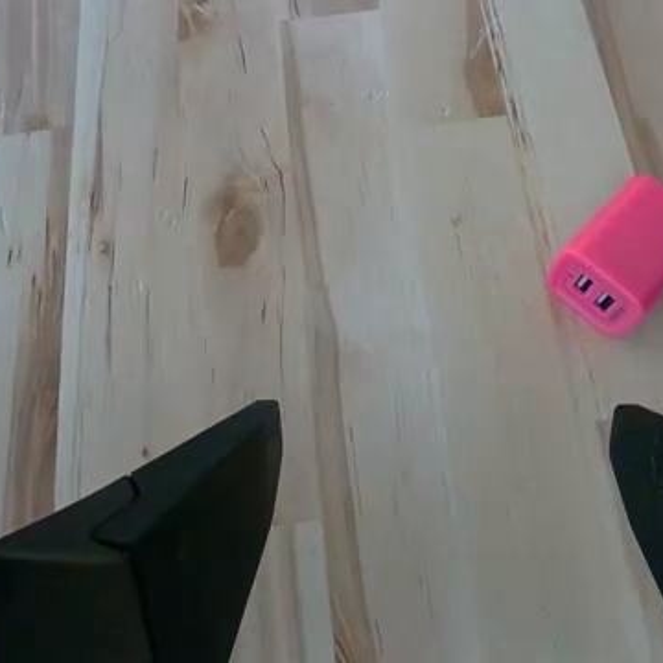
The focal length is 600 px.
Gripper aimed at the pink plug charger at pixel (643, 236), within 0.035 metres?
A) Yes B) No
B)
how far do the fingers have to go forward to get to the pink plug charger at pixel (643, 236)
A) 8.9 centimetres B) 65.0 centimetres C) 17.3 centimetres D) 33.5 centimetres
A)
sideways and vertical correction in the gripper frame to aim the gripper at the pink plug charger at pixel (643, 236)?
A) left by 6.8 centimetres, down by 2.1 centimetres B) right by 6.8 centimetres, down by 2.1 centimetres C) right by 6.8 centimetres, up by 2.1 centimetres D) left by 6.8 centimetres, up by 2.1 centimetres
C)
